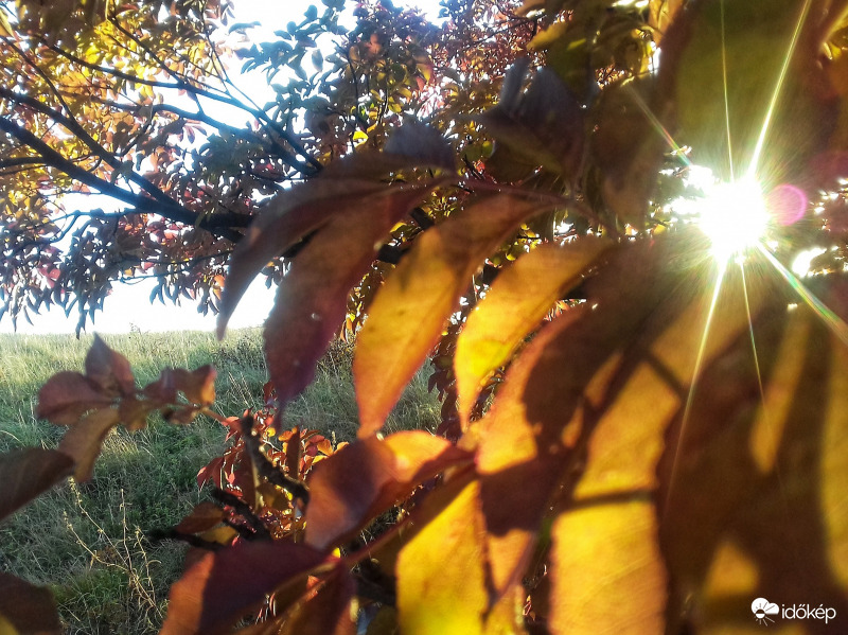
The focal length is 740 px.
What is the depth value of the brown leaf at <424, 301>? -> 21.4 centimetres
